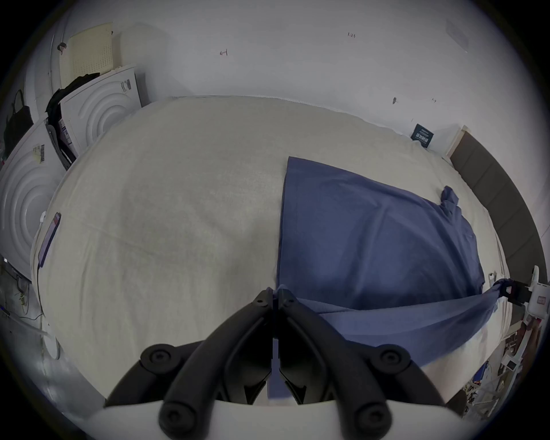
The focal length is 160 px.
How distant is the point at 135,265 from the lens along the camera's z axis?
0.167m

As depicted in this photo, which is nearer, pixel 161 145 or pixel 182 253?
pixel 182 253

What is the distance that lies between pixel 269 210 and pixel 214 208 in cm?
8.3

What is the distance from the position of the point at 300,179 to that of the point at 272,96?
779mm

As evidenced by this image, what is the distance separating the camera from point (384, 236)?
9.23 inches

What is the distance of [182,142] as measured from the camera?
0.333 metres

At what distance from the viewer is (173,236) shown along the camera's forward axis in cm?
20.0

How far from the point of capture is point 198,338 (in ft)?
0.445

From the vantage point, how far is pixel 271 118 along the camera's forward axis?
45.4cm

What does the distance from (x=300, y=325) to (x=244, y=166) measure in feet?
0.916

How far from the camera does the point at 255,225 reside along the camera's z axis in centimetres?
22.4

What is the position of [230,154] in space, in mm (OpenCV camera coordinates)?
(-93, -136, 310)

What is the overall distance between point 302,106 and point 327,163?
0.468 meters

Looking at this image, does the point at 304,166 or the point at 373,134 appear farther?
the point at 373,134

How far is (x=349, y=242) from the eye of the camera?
222 millimetres

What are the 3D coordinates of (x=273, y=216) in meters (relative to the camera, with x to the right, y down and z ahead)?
(-0.003, -0.006, 0.235)

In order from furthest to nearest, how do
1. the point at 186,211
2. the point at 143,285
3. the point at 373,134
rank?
1. the point at 373,134
2. the point at 186,211
3. the point at 143,285

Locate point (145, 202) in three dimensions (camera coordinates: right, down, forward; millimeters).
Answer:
(-225, -31, 225)

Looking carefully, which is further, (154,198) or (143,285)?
(154,198)

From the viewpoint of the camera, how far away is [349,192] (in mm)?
280

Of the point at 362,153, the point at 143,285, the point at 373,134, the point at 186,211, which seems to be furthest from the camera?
the point at 373,134

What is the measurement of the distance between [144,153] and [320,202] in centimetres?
43.3

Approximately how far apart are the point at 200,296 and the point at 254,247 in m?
0.091
